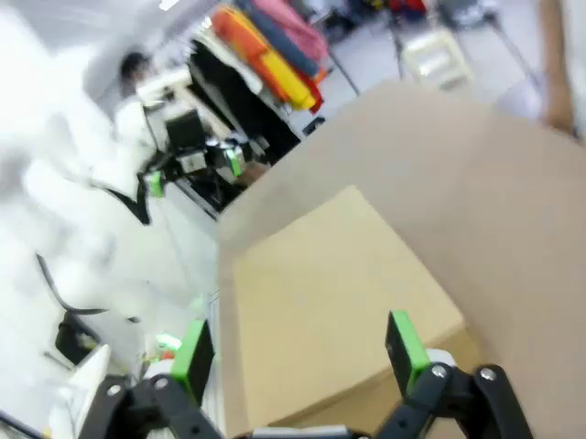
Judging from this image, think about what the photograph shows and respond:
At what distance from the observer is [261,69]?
5.296 ft

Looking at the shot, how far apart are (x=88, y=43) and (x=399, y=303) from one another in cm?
414.5

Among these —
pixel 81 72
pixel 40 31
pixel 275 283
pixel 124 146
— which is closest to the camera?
pixel 275 283

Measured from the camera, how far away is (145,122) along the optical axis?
0.464 m

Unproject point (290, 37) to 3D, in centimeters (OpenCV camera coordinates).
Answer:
(-1.6, -102.5, 160.8)

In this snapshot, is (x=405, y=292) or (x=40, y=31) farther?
(x=40, y=31)

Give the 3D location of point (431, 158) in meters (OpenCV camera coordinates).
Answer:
(0.207, -0.102, 0.463)

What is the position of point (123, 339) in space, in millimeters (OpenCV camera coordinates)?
(-1156, 770, 1960)

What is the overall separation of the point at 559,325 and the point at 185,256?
1.759 m

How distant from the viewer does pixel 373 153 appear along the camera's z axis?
0.582 meters

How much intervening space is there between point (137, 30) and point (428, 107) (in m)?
4.677

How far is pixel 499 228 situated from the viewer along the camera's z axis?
0.312 m

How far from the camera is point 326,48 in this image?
5.570 feet

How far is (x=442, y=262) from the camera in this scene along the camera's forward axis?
1.114 feet

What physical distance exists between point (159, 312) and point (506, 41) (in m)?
3.084

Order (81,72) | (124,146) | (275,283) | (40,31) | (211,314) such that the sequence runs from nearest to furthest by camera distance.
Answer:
(275,283), (124,146), (211,314), (40,31), (81,72)

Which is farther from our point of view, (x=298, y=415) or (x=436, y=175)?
(x=436, y=175)

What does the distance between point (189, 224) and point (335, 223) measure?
5.117 feet

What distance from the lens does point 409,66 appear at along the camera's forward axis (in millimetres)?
2161

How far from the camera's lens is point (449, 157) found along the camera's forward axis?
0.439 m

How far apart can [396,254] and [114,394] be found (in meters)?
0.244

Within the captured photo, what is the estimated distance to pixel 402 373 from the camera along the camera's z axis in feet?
0.360

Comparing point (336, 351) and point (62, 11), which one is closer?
point (336, 351)
